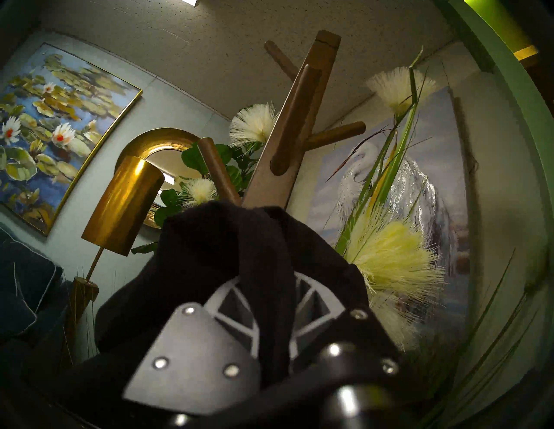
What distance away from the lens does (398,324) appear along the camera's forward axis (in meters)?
0.398

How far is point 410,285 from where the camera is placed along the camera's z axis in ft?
0.542

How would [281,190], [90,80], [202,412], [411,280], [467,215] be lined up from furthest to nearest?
[90,80], [467,215], [281,190], [411,280], [202,412]

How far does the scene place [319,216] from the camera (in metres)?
1.007

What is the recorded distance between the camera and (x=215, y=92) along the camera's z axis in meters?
1.551

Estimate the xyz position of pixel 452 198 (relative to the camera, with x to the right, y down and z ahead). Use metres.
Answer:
(0.468, -0.038, 0.489)

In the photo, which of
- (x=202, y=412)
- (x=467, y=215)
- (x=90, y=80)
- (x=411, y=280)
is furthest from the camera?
(x=90, y=80)

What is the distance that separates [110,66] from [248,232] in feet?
7.047

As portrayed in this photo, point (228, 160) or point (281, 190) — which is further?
point (228, 160)

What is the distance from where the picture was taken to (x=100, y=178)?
4.118 feet

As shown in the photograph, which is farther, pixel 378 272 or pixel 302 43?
pixel 302 43

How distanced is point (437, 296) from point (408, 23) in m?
1.163

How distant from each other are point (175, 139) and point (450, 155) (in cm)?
159.5

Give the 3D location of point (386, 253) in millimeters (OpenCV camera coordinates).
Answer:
(99, 36, 177)

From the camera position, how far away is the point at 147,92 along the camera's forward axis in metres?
1.488

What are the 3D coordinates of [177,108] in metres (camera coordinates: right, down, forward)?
(-0.766, -0.834, 1.591)

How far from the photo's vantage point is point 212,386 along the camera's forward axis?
0.157 ft

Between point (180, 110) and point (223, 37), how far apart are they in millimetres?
694

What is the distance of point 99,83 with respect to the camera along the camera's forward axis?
4.190 ft

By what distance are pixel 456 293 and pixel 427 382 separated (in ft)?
0.663

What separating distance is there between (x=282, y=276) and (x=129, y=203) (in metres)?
0.981

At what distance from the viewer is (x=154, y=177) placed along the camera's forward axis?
3.068ft

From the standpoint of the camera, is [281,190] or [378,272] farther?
[281,190]
